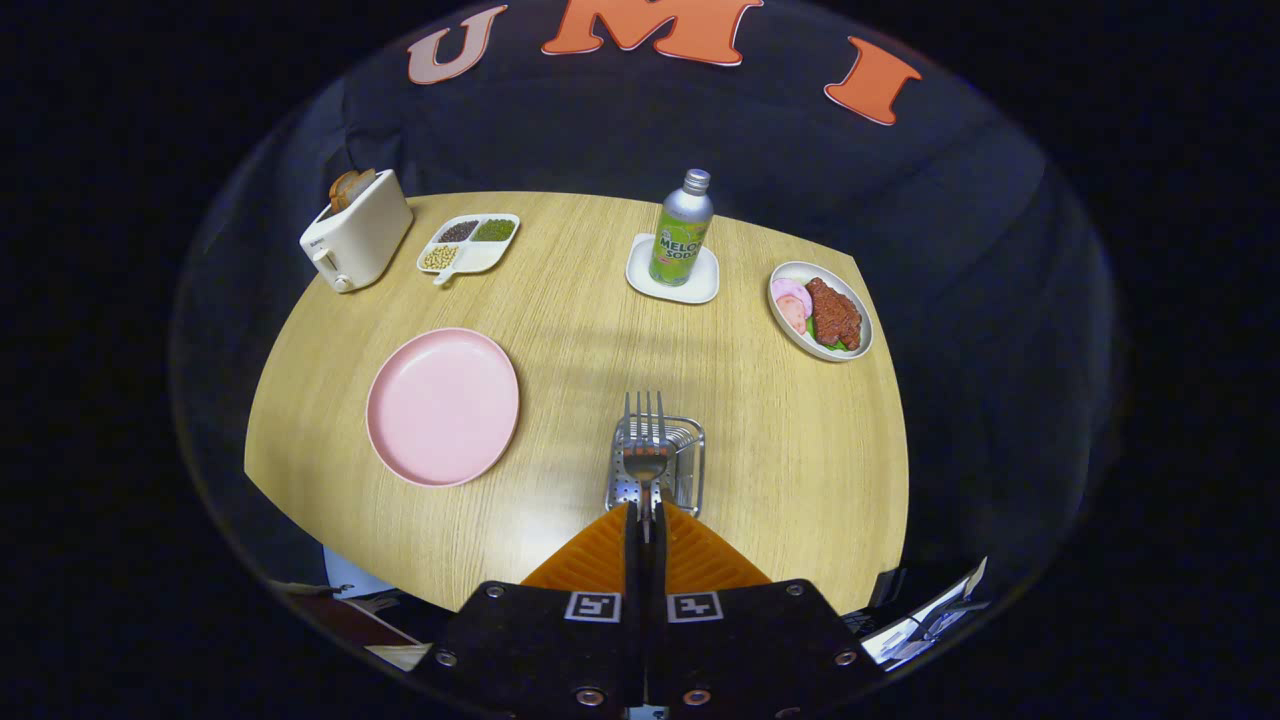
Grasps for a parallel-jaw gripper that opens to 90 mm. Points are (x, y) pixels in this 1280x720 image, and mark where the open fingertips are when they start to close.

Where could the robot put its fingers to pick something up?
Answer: [[667, 192], [718, 199]]

